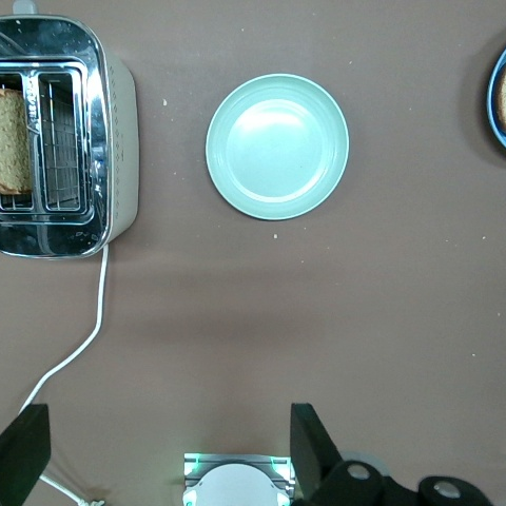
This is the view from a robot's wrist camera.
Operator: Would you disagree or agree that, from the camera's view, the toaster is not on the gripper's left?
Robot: disagree
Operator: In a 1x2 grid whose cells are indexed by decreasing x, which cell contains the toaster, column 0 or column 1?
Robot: column 1
